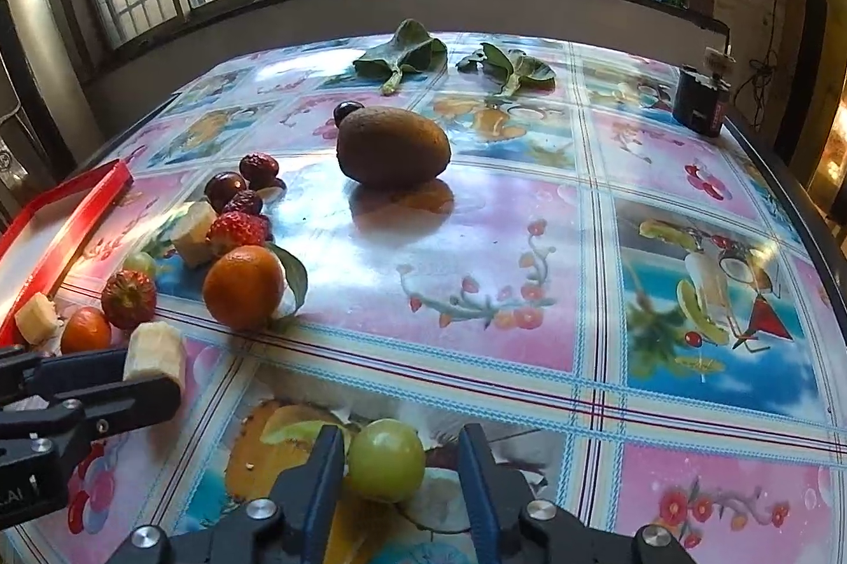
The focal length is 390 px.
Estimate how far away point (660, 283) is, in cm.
15.2
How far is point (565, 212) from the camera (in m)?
0.186
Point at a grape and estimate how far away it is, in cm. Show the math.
Position in the image: (385, 460)
Opposite edges: (383, 503), (388, 418)
Apparent size = √((388 - 383)² + (503 - 418)²) = 85 px
Actual size ≈ 2.5 cm
Depth = focal length × actual size / apparent size = 390 × 2.5 / 85 = 11.5 cm
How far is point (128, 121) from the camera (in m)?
1.349
